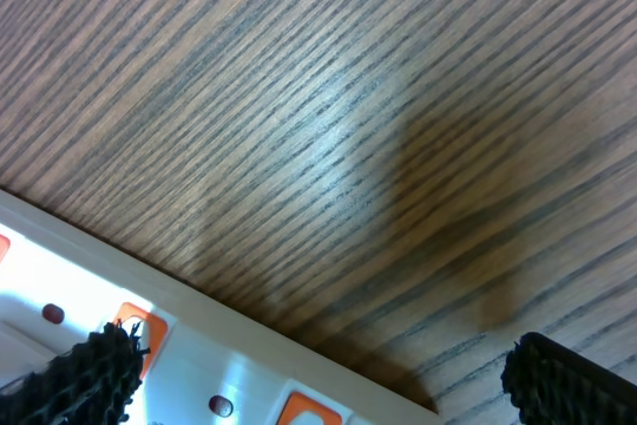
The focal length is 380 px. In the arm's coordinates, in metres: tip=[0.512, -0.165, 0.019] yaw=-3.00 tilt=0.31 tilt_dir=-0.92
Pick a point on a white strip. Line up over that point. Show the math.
White strip: pixel (230, 353)
Going straight down, the gripper lands at: (343, 314)
Gap right in the image ≈ -0.028 m
Gap up in the image ≈ -0.004 m
Image right, in the arm's axes = (cos(yaw), sin(yaw)) = (cos(-3.00), sin(-3.00)) = (-0.990, -0.141)
Image up, in the arm's axes = (-sin(yaw), cos(yaw)) = (0.141, -0.990)
Move = gap right × image right + gap up × image up = -0.028 × (-0.990, -0.141) + (-0.004) × (0.141, -0.990) = (0.027, 0.008) m
Target = tip + move = (0.512, -0.165) + (0.027, 0.008) = (0.539, -0.157) m
Length of the move = √(0.027² + 0.008²) = 0.028 m
Lined up to begin with (within 0.02 m)? 0.028 ≥ 0.02, so no
